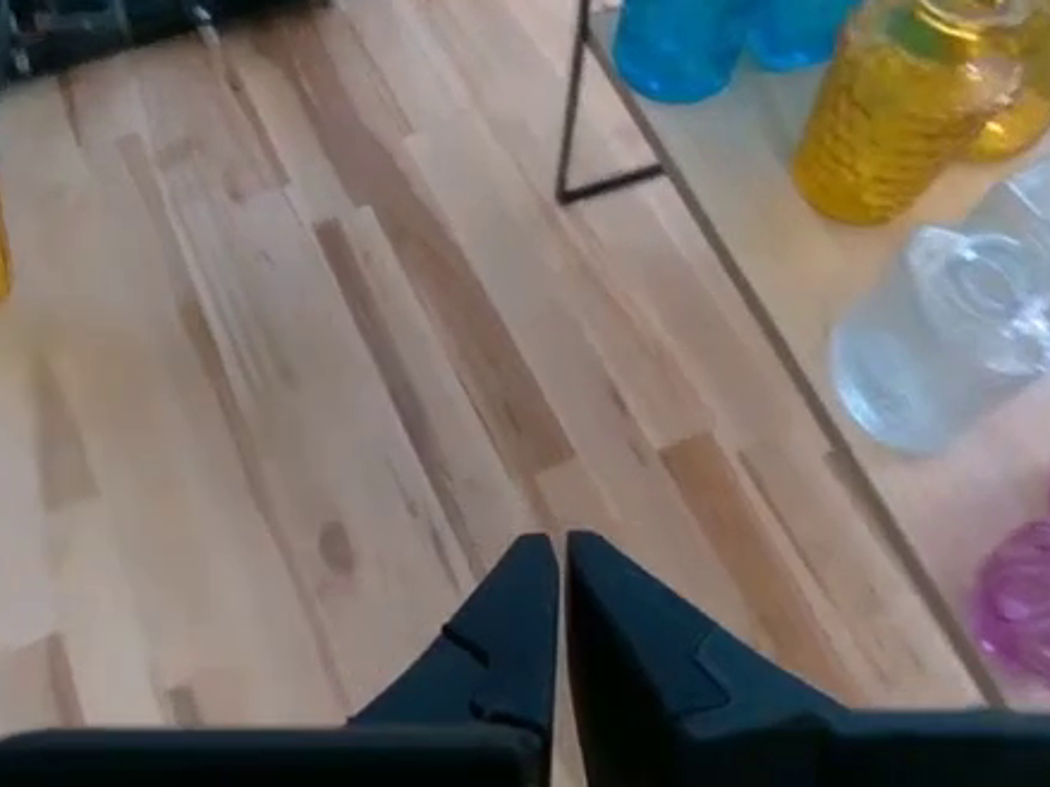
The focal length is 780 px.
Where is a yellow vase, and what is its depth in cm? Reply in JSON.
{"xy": [924, 75], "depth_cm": 29.5}
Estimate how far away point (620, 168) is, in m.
0.564
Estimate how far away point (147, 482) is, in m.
0.465
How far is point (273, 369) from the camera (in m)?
0.496
